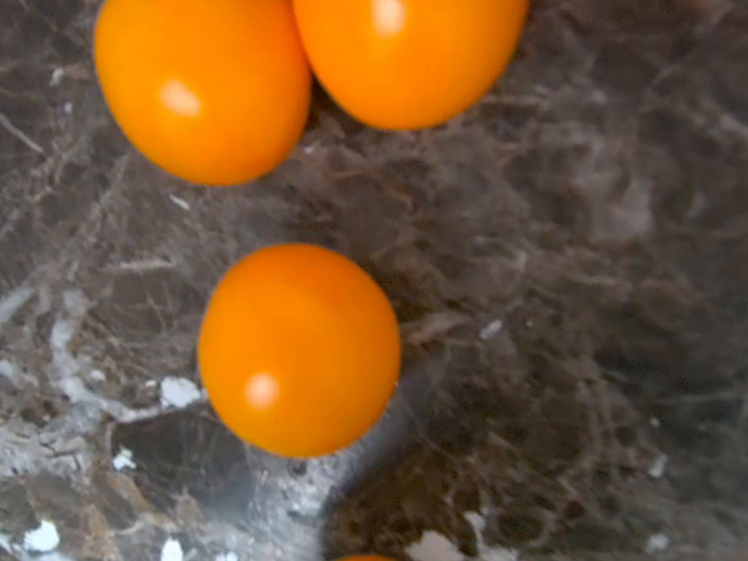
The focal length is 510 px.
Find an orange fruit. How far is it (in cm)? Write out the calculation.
Position in the image: (200, 64)
Opposite edges: (102, 88), (297, 35)
Span in pixels = sqrt((297 - 102)^2 + (88 - 35)^2) = 202 px
True span ≈ 3.0 cm
Distance from the camera = focal length * true span / span in pixels = 510 * 3.0 / 202 = 7.6 cm
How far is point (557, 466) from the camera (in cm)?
9.4
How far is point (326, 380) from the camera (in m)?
0.073
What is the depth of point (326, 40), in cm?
6.9
